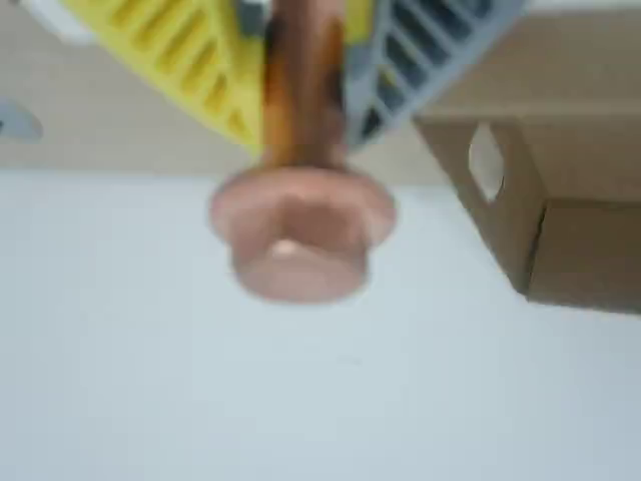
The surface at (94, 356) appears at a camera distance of 0.415 m.
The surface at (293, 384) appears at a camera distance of 0.398 m.
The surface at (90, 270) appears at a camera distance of 0.423 m.
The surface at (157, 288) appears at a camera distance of 0.411 m.
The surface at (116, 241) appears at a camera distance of 0.421 m.
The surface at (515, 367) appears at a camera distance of 0.376 m.
